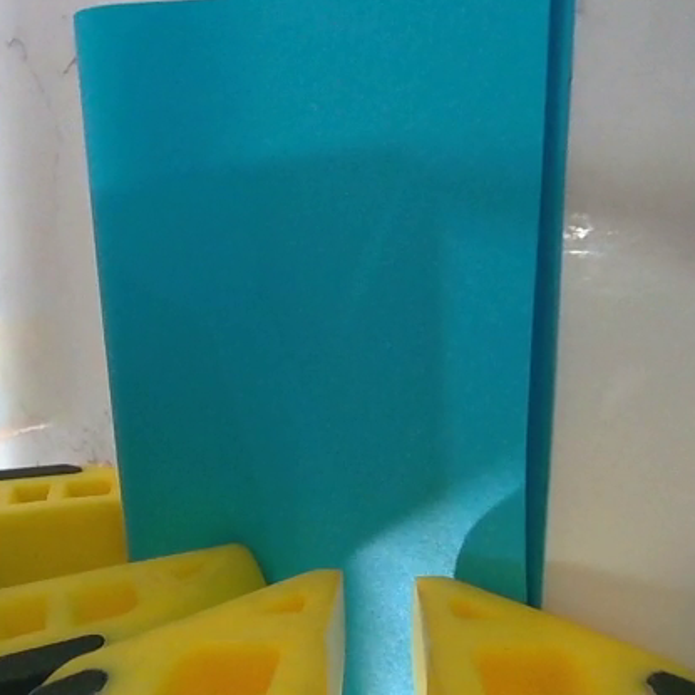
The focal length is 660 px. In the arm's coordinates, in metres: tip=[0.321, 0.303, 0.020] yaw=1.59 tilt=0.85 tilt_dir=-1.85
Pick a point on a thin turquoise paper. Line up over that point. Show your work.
Thin turquoise paper: at (315, 146)
Where the gripper would land: (414, 588)
Gap right in the image ≈ -0.019 m
Gap up in the image ≈ 0.064 m
Image right, in the arm's axes = (cos(yaw), sin(yaw)) = (cos(1.59), sin(1.59)) = (-0.019, 1.000)
Image up, in the arm's axes = (-sin(yaw), cos(yaw)) = (-1.000, -0.019)
Move = gap right · image right + gap up · image up = -0.019 · (-0.019, 1.000) + 0.064 · (-1.000, -0.019) = (-0.064, -0.020) m
Target = tip + move = (0.321, 0.303) + (-0.064, -0.020) = (0.257, 0.283) m
Distance to move = √((-0.064)² + (-0.020)²) = 0.067 m
Lined up already (within 0.02 m)? 0.067 ≥ 0.02, so no
